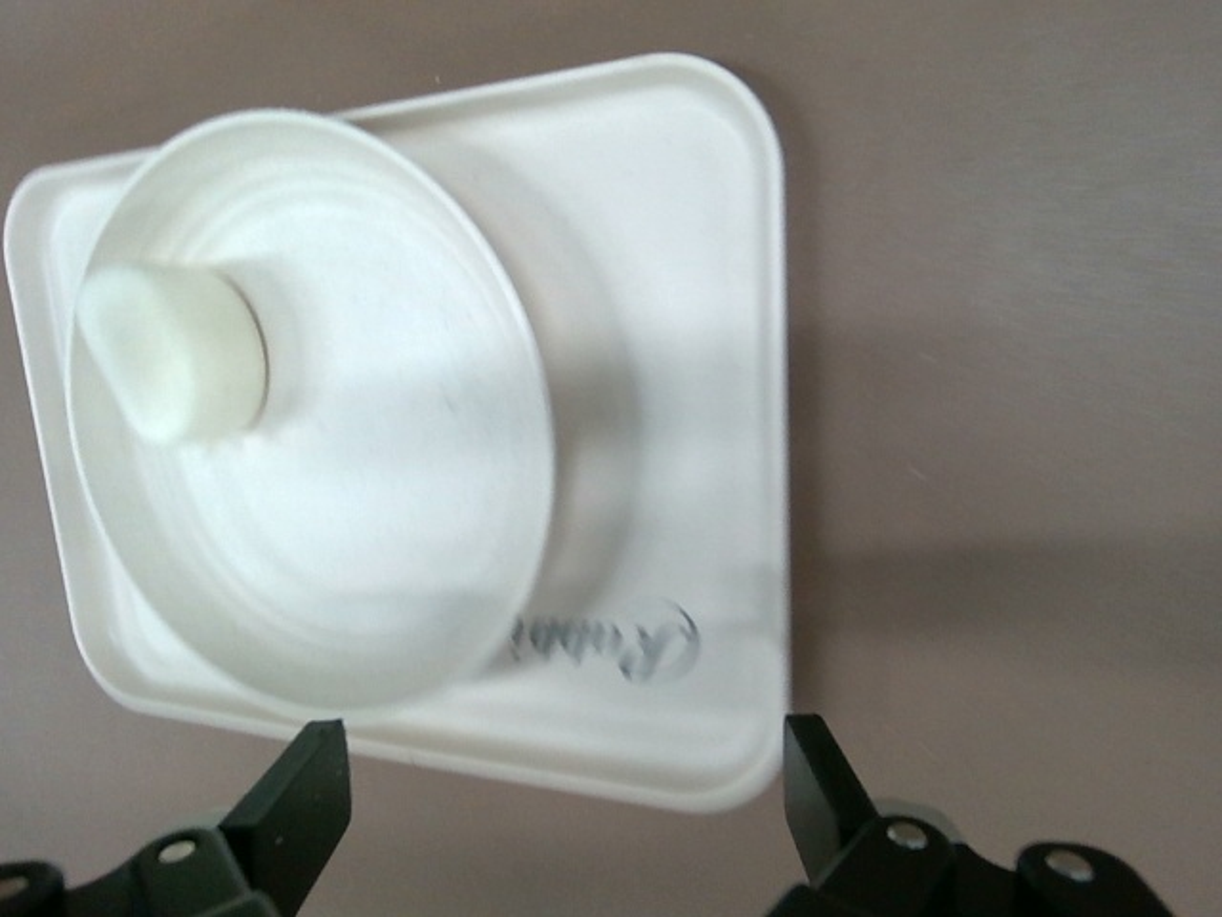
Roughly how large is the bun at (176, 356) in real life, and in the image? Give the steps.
Physical size ≈ 6.0 cm
Edges: (152, 264), (199, 439)
Size in pixels = √((199 - 152)² + (439 - 264)²) = 181 px
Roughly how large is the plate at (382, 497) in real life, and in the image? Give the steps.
Physical size ≈ 20.3 cm
Edges: (196, 128), (418, 696)
Size in pixels = √((418 - 196)² + (696 - 128)²) = 610 px
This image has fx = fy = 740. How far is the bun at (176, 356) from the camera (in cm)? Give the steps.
Depth = focal length × physical size / size in pixels = 740 × 6.0 / 181 = 24.5 cm
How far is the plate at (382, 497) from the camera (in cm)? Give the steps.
Depth = focal length × physical size / size in pixels = 740 × 20.3 / 610 = 24.6 cm
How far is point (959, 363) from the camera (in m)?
0.196
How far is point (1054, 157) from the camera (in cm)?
18.1
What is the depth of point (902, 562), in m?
0.210
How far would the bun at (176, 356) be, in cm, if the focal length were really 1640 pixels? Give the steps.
Depth = focal length × physical size / size in pixels = 1640 × 6.0 / 181 = 54.4 cm
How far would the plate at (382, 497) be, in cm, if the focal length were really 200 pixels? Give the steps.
Depth = focal length × physical size / size in pixels = 200 × 20.3 / 610 = 6.7 cm
